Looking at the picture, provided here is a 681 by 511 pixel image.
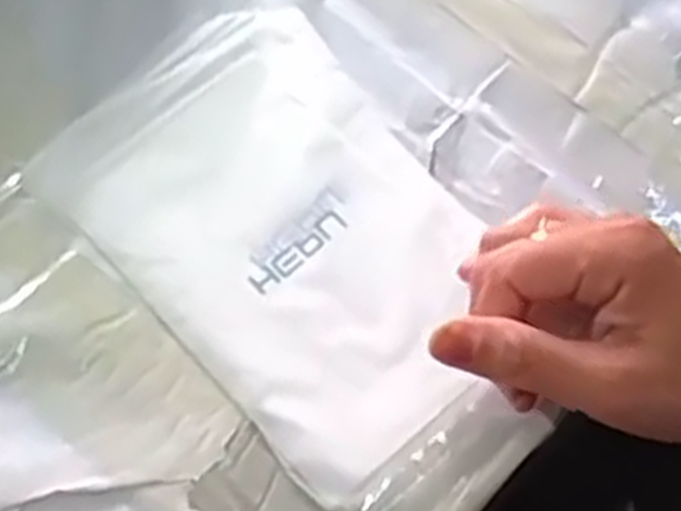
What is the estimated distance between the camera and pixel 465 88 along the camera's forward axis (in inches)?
20.05

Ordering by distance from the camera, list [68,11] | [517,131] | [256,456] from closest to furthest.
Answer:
[256,456] → [517,131] → [68,11]

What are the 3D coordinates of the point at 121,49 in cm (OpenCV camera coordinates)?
(-10.0, -9.6, 54.6)

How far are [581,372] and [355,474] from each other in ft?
0.346

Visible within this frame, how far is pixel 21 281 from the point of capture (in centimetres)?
49.4

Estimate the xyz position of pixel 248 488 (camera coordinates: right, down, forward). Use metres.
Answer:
(-0.035, 0.092, 0.438)

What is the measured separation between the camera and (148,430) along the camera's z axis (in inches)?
17.94

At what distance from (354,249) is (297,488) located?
105 millimetres

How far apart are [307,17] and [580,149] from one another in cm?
14.5

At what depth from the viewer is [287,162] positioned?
49.9 centimetres

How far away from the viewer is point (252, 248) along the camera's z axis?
0.482 meters

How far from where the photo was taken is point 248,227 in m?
0.487

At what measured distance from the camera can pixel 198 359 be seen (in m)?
0.465

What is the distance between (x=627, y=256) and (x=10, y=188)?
28.4 centimetres

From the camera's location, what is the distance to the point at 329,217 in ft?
1.588

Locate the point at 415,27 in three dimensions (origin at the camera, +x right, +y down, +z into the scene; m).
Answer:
(0.036, -0.106, 0.528)

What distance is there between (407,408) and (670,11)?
0.734ft

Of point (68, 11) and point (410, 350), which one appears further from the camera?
point (68, 11)

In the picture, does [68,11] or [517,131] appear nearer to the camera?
[517,131]

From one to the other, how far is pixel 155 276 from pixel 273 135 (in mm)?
82

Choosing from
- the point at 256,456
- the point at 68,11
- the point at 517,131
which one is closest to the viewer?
the point at 256,456

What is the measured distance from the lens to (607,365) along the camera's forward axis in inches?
14.59
